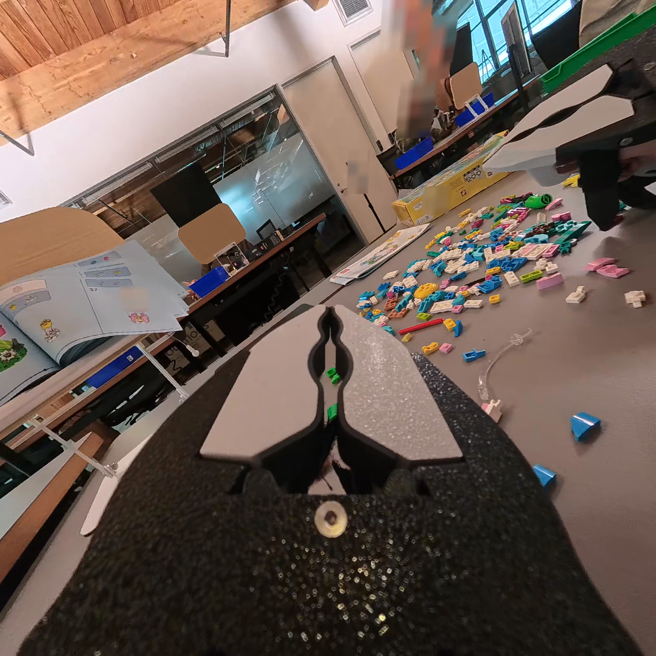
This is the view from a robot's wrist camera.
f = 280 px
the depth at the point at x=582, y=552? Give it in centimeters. 10.4 centimeters.
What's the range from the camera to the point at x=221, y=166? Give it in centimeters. 359.6 centimeters.
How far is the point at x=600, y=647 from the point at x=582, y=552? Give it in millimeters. 96 millimeters.
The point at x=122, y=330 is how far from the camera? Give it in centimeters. 35.3 centimeters.
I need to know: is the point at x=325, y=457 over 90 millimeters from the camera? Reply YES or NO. YES.
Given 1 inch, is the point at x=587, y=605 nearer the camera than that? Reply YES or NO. NO.
